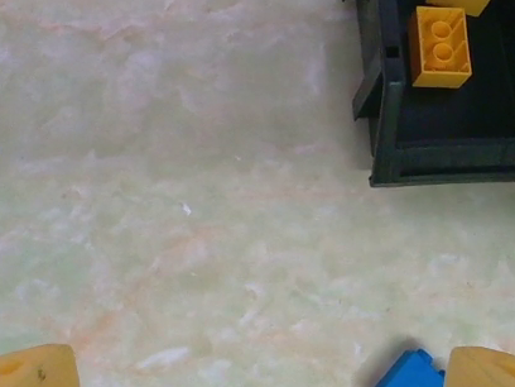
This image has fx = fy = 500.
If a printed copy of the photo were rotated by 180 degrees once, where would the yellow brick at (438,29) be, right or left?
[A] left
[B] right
A
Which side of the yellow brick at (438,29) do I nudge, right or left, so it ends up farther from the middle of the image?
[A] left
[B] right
A
